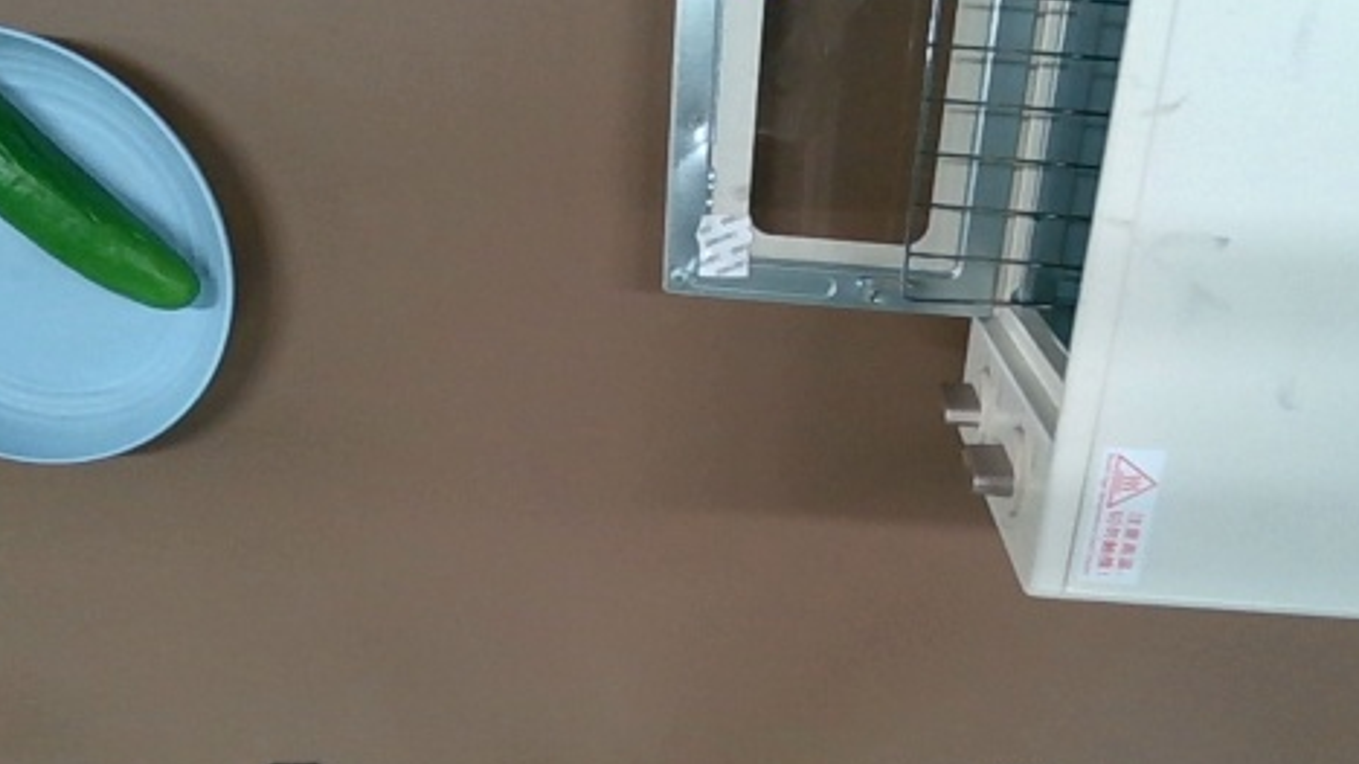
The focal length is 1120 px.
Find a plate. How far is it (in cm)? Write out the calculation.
Pixel: (10, 355)
Edges: (18, 33), (18, 457)
Size in pixels = 457 - 33 = 424 px
Real size ≈ 22.3 cm
Distance = focal length * real size / size in pixels = 1120 * 22.3 / 424 = 58.9 cm
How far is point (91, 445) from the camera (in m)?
0.598
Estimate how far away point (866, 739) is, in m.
0.698
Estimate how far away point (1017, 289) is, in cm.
54.6
